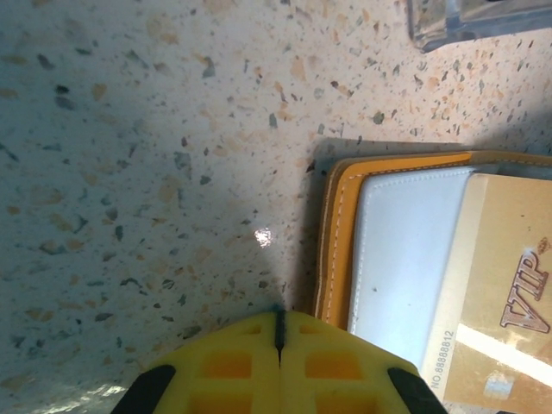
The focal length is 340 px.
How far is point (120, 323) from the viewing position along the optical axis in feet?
0.230

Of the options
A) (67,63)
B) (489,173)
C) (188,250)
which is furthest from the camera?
(489,173)

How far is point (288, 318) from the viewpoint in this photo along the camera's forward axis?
83mm

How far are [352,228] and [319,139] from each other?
2.4 cm

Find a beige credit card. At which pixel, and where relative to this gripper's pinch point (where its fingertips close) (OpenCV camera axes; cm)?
[504,285], offset (7.3, -0.9, 1.5)

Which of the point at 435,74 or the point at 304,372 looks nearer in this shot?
the point at 304,372

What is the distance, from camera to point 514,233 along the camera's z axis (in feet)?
0.339

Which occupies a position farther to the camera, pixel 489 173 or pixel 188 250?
pixel 489 173

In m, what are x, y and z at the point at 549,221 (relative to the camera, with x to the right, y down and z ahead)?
(0.083, 0.004, 0.101)

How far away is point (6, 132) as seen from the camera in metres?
0.050

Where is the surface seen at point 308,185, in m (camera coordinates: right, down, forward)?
(0.008, -0.005, 0.082)

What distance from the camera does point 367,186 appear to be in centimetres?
8.1

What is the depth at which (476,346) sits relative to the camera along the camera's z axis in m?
0.115

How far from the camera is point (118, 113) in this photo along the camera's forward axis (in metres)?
0.057

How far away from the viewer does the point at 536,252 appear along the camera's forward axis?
10.4 cm

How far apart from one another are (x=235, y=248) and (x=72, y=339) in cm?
3.7

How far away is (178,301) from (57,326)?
0.023 meters

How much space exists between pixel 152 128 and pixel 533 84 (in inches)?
5.03
